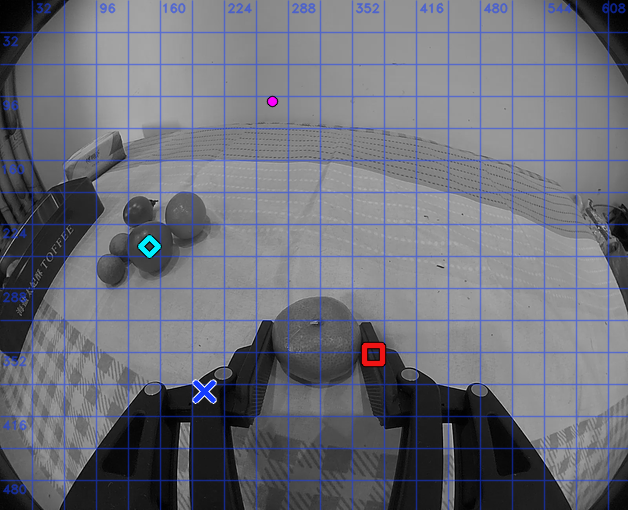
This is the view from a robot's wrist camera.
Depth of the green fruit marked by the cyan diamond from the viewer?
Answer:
13.7 centimetres
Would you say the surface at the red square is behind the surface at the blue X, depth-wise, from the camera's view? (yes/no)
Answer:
Yes
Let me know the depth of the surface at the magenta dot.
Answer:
33.1 centimetres
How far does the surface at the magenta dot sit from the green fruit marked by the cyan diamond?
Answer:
32.7 centimetres
